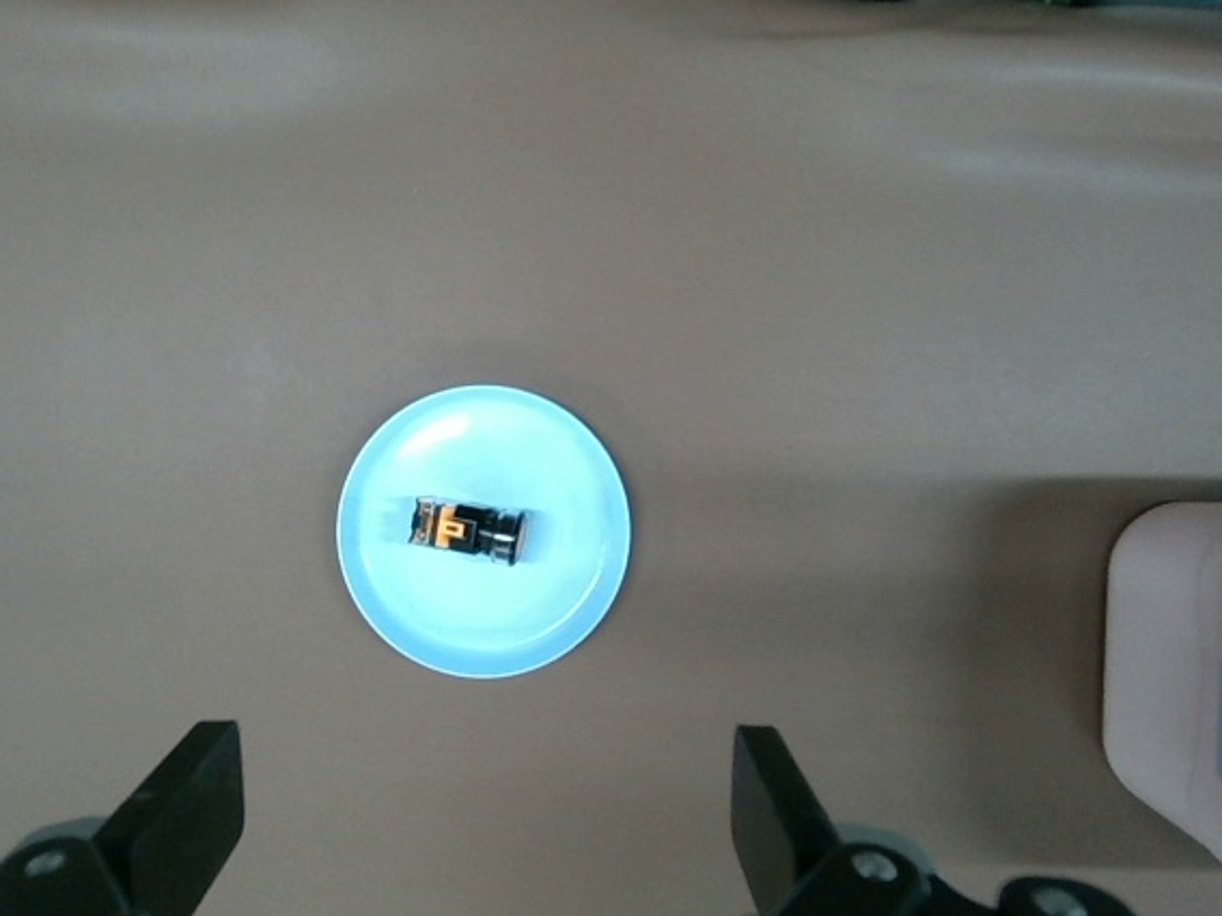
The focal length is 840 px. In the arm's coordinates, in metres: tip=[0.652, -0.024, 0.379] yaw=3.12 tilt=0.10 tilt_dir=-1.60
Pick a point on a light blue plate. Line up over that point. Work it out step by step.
Light blue plate: at (477, 445)
Going straight down, the gripper lands at: (525, 559)
Error right in the picture: about -0.029 m
Error up in the picture: about 0.074 m
Picture right, in the arm's axes = (cos(yaw), sin(yaw)) = (cos(3.12), sin(3.12)) = (-1.000, 0.022)
Picture up, in the arm's axes = (-sin(yaw), cos(yaw)) = (-0.022, -1.000)
Move = error right * picture right + error up * picture up = -0.029 * (-1.000, 0.022) + 0.074 * (-0.022, -1.000) = (0.027, -0.075) m
Goal = tip + move = (0.652, -0.024) + (0.027, -0.075) = (0.679, -0.099) m
Distance to move = sqrt(0.027^2 + (-0.075)^2) = 0.080 m
Lined up before the move (within 0.02 m)? 0.080 >= 0.02, so no
